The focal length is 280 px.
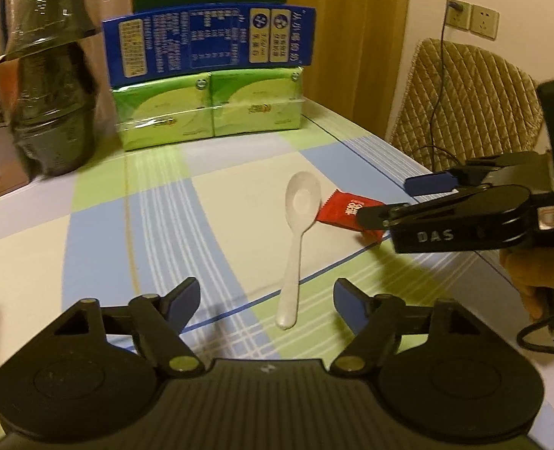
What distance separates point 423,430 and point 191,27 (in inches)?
14.97

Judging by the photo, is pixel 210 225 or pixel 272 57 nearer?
pixel 210 225

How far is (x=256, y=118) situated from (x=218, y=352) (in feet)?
1.019

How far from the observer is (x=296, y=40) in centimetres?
32.3

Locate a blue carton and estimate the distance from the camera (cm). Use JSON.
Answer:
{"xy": [212, 39], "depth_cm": 28.9}

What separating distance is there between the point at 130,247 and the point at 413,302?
23.7 centimetres

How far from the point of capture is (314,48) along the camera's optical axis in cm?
57.3

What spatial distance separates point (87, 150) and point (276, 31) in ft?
0.984

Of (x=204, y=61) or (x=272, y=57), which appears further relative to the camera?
(x=272, y=57)

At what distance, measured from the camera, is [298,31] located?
0.315 metres

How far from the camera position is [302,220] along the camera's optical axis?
0.260 meters

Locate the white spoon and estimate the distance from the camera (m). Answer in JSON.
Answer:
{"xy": [296, 234], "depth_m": 0.247}

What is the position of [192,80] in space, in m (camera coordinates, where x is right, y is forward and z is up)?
(-0.105, 0.312, 0.180)

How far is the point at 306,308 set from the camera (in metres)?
0.195

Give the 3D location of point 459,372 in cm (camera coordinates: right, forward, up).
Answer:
(4.3, 5.0, -3.5)

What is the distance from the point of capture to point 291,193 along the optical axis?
10.60 inches

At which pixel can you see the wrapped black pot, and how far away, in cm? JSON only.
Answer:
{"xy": [53, 85], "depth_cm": 22.4}

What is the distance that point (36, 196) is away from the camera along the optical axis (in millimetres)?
262

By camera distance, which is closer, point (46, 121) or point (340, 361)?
point (340, 361)

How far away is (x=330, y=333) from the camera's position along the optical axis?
0.590ft
